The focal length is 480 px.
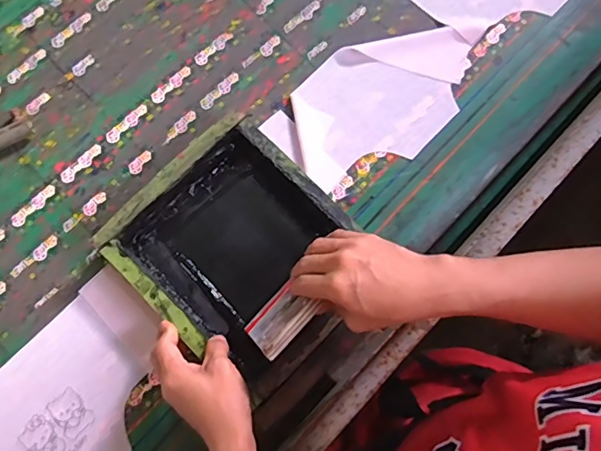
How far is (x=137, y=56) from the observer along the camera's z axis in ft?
2.056

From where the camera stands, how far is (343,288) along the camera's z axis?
1.403ft

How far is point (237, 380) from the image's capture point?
466mm

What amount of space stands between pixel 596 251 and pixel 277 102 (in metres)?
0.392

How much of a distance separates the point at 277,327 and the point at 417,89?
14.12 inches

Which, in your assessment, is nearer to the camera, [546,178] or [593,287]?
[593,287]

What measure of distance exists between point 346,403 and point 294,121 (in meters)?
0.346

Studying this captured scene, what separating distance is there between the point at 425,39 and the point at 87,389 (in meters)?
0.598

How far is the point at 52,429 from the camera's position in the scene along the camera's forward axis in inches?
20.73

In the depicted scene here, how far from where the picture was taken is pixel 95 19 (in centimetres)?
64.3

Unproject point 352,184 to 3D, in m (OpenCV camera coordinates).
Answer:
(0.064, -0.051, 0.598)

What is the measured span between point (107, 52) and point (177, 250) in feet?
0.931

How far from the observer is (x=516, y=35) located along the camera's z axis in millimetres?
646

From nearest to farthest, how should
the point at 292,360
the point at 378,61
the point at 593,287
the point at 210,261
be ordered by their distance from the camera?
the point at 593,287
the point at 292,360
the point at 210,261
the point at 378,61

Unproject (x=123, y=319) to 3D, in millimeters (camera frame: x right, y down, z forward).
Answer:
(-205, 108, 555)

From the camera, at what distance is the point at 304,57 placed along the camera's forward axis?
0.636 meters

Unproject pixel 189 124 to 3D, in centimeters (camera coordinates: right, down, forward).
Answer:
(-14.1, -12.8, 61.1)

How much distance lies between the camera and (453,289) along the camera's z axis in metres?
0.422

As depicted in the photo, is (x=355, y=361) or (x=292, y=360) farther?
(x=355, y=361)

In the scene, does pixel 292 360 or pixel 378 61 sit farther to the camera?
pixel 378 61

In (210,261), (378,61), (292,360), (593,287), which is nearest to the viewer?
(593,287)

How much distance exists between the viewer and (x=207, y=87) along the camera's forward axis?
62.1 centimetres

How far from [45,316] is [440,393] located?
475 mm
